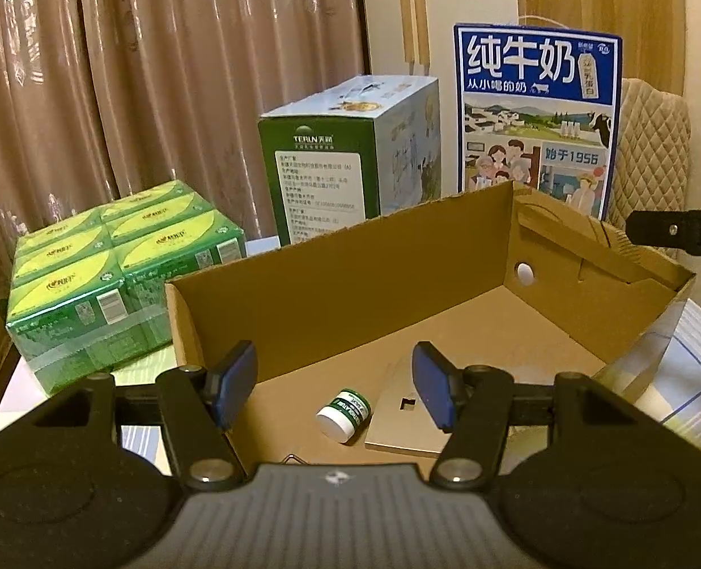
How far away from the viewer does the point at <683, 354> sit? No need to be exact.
About 0.33 meters.
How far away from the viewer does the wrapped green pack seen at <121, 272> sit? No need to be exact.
About 0.37 meters.
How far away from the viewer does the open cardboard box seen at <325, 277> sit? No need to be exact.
About 0.34 meters.
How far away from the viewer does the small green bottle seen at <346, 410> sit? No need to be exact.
About 0.31 meters.
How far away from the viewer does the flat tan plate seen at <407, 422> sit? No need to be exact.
About 0.32 meters.
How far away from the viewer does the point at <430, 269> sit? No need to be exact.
About 0.40 meters.
